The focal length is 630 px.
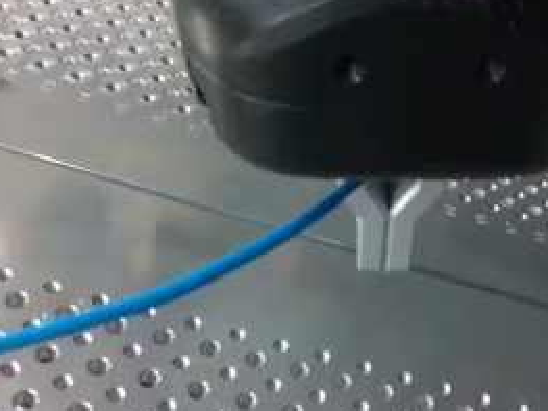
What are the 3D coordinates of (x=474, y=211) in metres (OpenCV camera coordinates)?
(0.123, 0.004, 0.381)

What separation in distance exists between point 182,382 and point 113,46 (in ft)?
0.74

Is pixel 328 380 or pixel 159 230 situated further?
pixel 159 230

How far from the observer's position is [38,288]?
276mm

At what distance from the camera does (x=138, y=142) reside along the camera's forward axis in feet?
1.15

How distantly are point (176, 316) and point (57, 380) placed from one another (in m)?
0.05

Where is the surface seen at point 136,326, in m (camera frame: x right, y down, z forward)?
(-0.058, 0.051, 0.274)

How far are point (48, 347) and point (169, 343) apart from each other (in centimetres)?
4.6

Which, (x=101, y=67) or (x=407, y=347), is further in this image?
(x=101, y=67)

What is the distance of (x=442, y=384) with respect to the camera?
289 mm

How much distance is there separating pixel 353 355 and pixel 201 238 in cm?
9.3

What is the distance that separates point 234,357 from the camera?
274 millimetres

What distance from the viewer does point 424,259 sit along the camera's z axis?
1.123ft

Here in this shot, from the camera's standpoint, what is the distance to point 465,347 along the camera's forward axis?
1.011ft

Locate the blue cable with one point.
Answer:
[148, 295]

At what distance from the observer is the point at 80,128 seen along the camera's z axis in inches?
13.62

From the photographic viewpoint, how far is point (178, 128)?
0.37 meters

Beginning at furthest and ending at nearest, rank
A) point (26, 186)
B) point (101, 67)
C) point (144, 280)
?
point (101, 67) → point (26, 186) → point (144, 280)
